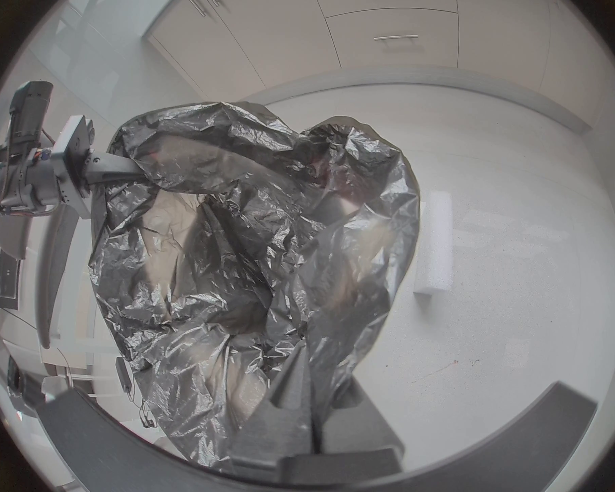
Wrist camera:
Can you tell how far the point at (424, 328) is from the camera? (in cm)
Approximately 26.6 cm
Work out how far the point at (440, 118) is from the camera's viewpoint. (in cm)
Approximately 39.8 cm
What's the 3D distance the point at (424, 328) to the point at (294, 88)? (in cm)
Approximately 104.4 cm
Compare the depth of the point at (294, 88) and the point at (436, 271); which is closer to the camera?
The point at (436, 271)
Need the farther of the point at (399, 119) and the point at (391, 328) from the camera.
The point at (399, 119)
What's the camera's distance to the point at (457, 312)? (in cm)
Approximately 25.1 cm
